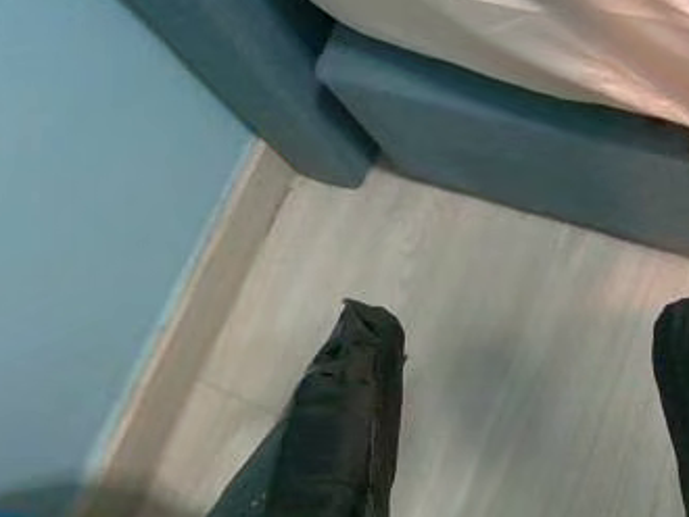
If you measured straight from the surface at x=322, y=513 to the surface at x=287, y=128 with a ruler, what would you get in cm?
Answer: 66.2 cm
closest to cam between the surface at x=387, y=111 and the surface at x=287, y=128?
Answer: The surface at x=387, y=111
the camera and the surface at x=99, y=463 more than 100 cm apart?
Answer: No
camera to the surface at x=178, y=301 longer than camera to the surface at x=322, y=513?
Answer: Yes
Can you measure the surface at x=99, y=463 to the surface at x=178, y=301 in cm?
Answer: 14.6 cm
